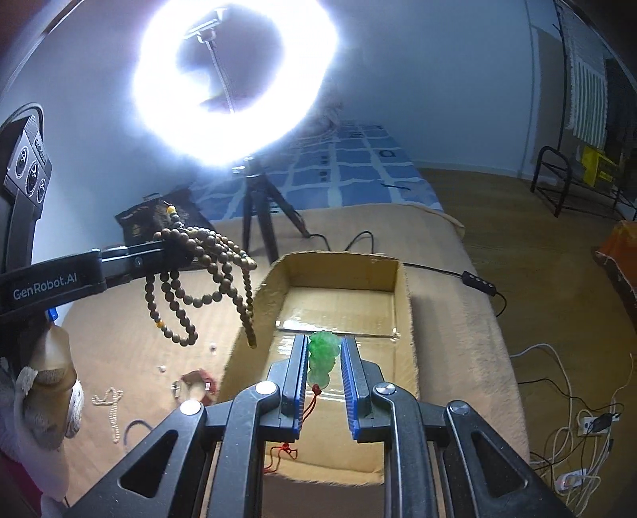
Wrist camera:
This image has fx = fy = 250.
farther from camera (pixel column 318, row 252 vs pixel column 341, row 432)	pixel column 318, row 252
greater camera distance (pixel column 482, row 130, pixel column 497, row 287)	pixel column 482, row 130
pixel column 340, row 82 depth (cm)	113
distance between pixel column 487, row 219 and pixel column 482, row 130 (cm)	78
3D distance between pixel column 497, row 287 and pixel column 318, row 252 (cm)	76
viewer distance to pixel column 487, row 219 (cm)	100
